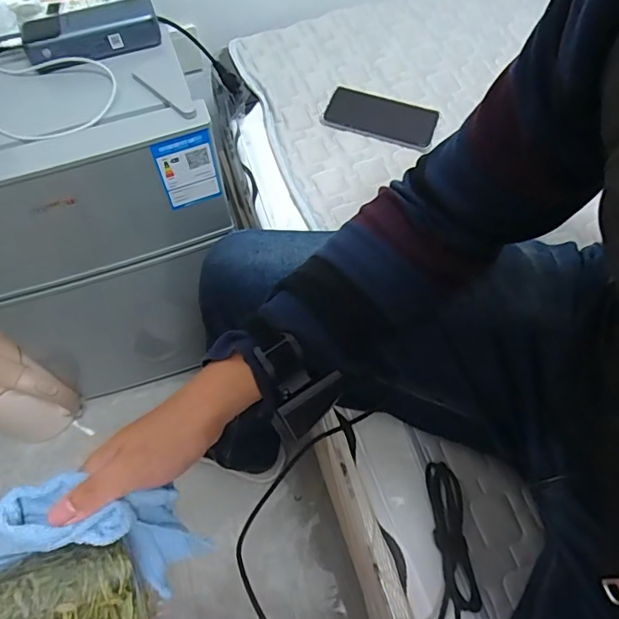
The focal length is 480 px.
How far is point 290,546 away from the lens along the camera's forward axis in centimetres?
92.6

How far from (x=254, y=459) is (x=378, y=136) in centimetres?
60.4

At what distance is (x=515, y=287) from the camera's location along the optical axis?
0.471 metres

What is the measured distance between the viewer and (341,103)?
716 millimetres

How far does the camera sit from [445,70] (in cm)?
76.7

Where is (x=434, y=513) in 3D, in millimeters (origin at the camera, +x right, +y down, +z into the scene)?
(120, 197, 487)

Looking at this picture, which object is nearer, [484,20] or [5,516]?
[5,516]

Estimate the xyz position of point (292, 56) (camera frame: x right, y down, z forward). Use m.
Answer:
(-0.028, -0.420, 0.773)

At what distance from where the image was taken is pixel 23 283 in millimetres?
616

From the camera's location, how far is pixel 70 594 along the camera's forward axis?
316mm

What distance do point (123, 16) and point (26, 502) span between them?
1.727ft

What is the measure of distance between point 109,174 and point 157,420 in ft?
1.001

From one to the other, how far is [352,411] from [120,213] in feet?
1.213

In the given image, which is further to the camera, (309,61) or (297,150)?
(309,61)

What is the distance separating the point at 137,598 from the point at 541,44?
0.440m

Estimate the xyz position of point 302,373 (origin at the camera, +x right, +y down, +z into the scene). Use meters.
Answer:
(-0.006, 0.053, 0.410)

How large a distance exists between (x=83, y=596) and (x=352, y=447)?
282mm

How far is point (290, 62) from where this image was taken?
76.4 cm

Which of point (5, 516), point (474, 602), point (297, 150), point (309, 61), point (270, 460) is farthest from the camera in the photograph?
point (270, 460)

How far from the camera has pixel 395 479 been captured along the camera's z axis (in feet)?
1.665

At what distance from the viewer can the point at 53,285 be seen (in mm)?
640

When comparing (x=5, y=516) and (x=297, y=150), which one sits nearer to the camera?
(x=5, y=516)

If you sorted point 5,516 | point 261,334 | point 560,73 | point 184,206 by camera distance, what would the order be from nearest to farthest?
point 560,73 → point 5,516 → point 261,334 → point 184,206
